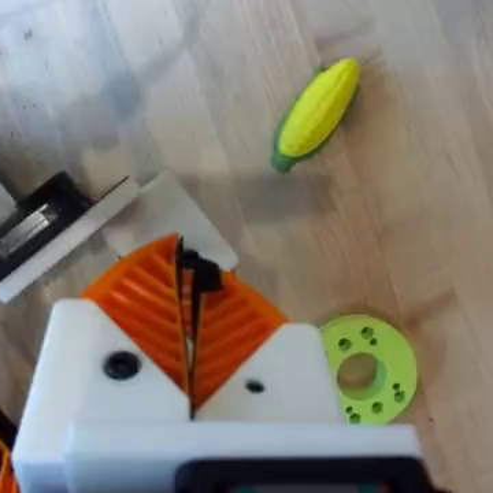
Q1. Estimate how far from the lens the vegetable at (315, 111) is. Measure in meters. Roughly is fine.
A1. 0.35 m

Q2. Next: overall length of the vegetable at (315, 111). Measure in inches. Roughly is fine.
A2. 4 in

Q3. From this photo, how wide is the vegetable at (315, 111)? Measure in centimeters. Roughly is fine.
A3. 3 cm

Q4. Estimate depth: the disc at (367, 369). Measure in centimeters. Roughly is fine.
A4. 40 cm

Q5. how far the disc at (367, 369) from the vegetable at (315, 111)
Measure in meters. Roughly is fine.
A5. 0.21 m

